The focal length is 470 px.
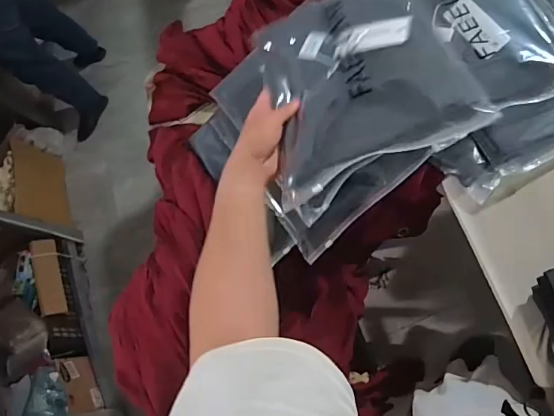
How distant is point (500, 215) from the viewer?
679 millimetres

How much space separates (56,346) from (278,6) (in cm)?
147.3

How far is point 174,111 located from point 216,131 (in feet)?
0.60

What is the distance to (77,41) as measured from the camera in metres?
2.18

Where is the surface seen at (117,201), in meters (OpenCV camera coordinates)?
(-0.739, -0.047, 2.059)

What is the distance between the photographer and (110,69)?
85.31 inches

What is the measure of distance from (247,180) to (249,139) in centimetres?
6.0

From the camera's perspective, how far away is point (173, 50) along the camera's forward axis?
1035mm

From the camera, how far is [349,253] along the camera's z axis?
82.1 cm

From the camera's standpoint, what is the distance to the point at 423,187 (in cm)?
75.5

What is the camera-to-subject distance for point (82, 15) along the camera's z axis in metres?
2.02

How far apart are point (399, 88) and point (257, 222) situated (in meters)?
0.23

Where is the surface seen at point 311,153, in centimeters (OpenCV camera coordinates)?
(4.1, -6.5, 56.0)

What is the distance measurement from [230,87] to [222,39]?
227mm

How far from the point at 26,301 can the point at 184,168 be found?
124.3cm

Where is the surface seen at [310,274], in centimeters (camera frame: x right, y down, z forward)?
(5.8, 11.3, 79.5)

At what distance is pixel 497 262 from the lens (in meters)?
0.67

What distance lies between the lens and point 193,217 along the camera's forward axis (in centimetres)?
88.4
